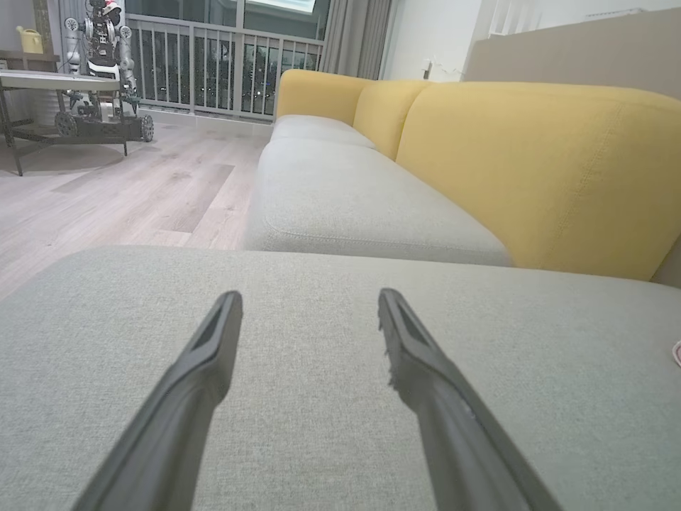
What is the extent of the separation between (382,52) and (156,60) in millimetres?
2386

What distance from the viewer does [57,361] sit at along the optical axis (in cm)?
24.9

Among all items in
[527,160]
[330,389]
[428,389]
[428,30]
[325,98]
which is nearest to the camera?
[428,389]

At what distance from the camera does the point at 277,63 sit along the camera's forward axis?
3739 millimetres

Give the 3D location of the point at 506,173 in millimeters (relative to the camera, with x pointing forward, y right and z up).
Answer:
(895, 407, 201)

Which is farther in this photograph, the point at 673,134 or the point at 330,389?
the point at 673,134

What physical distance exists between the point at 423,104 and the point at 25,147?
8.046ft

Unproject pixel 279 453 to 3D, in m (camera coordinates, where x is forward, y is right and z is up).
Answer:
(0.217, -0.040, -0.130)

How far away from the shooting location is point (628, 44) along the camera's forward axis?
966 millimetres

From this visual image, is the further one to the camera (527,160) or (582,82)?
(582,82)

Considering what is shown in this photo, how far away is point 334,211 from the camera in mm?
743

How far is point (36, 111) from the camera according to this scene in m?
2.613

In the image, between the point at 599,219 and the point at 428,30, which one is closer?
the point at 599,219

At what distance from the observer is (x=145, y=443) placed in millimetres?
56

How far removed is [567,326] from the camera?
16.30 inches

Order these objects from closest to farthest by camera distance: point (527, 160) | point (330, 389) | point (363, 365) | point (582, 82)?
point (330, 389) < point (363, 365) < point (527, 160) < point (582, 82)

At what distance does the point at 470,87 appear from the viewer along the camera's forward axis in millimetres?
1226

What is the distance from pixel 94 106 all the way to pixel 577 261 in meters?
3.179

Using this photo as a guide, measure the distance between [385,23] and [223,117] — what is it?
195.0cm

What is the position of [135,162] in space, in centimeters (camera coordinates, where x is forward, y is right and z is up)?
(217.5, -134.3, 61.8)

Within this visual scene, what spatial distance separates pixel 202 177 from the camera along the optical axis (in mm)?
2088

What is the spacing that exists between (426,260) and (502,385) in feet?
1.430

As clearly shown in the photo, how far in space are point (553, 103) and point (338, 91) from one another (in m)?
2.265
